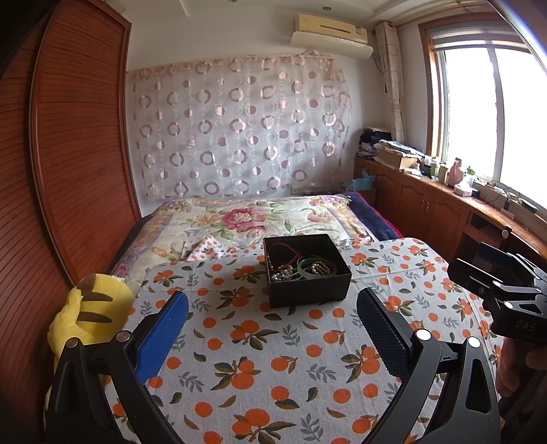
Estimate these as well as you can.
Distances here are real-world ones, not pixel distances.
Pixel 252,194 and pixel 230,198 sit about 23 centimetres from each other.
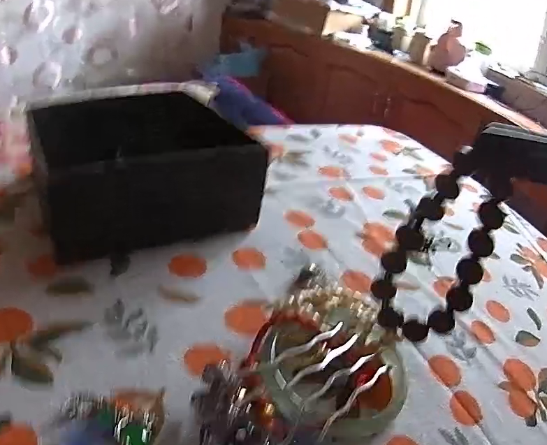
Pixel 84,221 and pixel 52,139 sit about 12 centimetres from each other.
